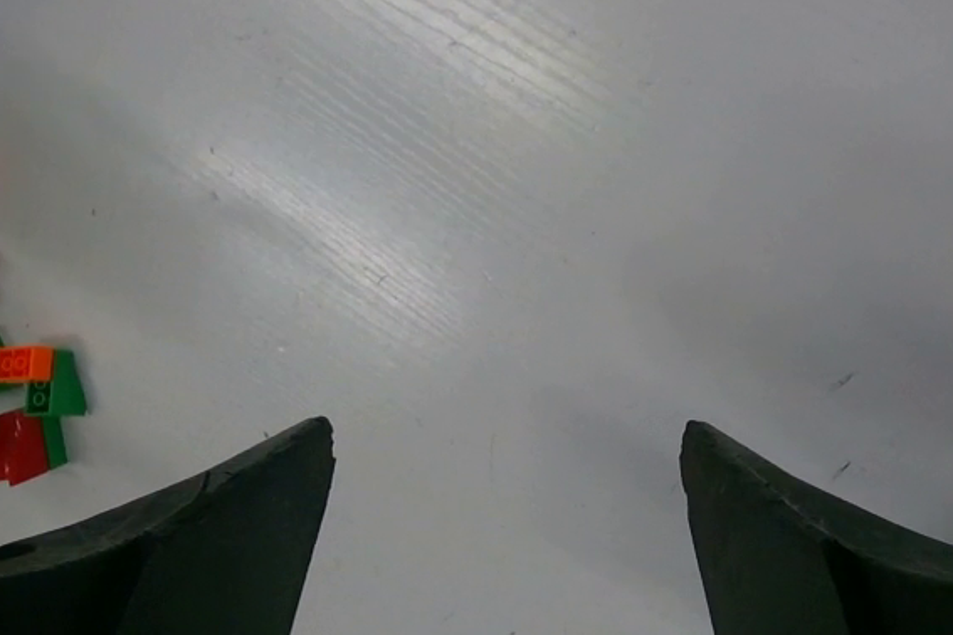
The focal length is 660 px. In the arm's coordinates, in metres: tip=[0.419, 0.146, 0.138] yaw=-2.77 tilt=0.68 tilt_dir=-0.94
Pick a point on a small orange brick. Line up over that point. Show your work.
Small orange brick: at (31, 363)
Spot straight below the gripper: (579, 333)
Error right in the image: about -0.254 m
Error up in the image: about -0.020 m
Image right, in the arm's axes = (cos(yaw), sin(yaw)) = (cos(-2.77), sin(-2.77)) = (-0.932, -0.363)
Image up, in the arm's axes = (-sin(yaw), cos(yaw)) = (0.363, -0.932)
Move = error right * image right + error up * image up = -0.254 * (-0.932, -0.363) + (-0.020) * (0.363, -0.932) = (0.229, 0.111) m
Target = tip + move = (0.419, 0.146) + (0.229, 0.111) = (0.648, 0.257) m
Distance to move = sqrt(0.229^2 + 0.111^2) = 0.254 m
Lined up before the move (within 0.02 m)? 0.254 >= 0.02, so no
